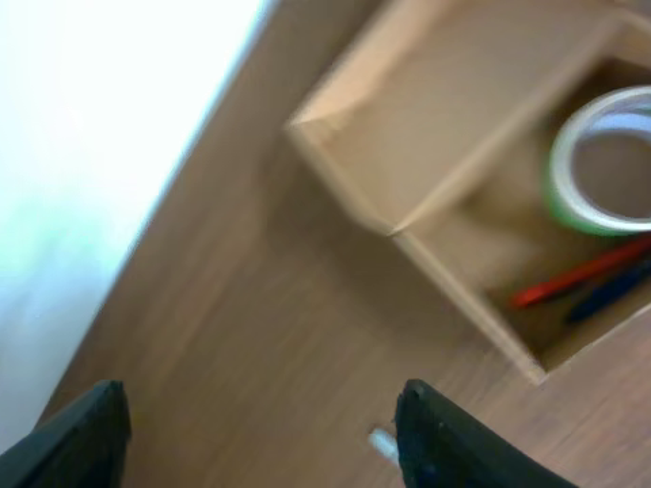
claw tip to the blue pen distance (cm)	36
